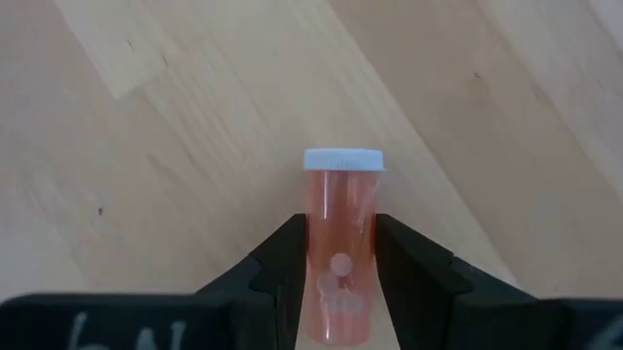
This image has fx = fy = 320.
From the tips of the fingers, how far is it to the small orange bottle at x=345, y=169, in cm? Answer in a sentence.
The Euclidean distance from the gripper fingertips to the small orange bottle at x=345, y=169 is 2.6 cm.

